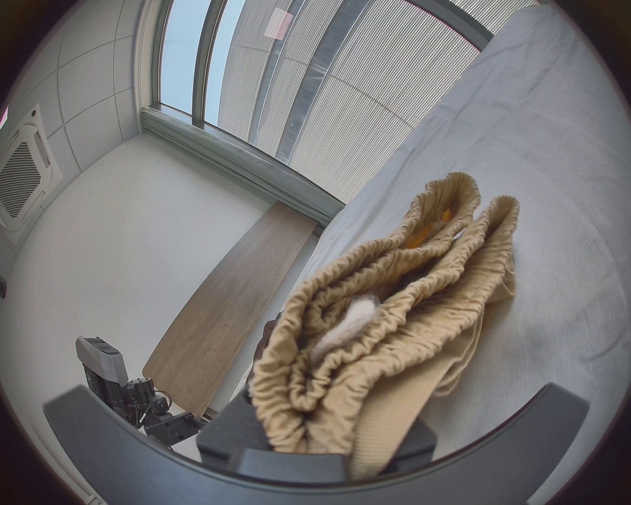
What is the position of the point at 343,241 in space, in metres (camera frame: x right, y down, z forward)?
(0.105, -0.044, 0.625)

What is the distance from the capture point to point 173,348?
65.1 cm

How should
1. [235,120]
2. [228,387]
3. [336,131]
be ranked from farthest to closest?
[235,120] > [336,131] > [228,387]

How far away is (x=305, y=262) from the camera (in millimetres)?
1197

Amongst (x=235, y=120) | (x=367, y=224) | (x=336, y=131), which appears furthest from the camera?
(x=235, y=120)

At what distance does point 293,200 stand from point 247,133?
2.266 feet

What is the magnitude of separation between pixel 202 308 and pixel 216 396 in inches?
18.49

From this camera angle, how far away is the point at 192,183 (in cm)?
119.6

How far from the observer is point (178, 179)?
116.2 centimetres

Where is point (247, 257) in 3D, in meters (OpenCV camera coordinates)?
(-0.431, 0.030, 1.049)

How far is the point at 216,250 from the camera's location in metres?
1.03

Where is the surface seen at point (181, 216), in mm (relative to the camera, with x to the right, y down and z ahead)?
(-975, -266, 1040)

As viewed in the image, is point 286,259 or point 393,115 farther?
point 286,259

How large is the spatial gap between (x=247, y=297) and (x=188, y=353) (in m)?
0.45

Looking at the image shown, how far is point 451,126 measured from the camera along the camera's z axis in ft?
0.91

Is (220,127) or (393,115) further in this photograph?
(220,127)

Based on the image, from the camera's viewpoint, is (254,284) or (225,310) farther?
(254,284)

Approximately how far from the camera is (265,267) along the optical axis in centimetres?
105.5

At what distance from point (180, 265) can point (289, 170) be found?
3.346 feet

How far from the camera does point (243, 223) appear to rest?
3.968 feet

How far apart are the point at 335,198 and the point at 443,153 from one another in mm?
1032

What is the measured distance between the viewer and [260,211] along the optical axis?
131.9 cm

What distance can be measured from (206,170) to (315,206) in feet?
3.55
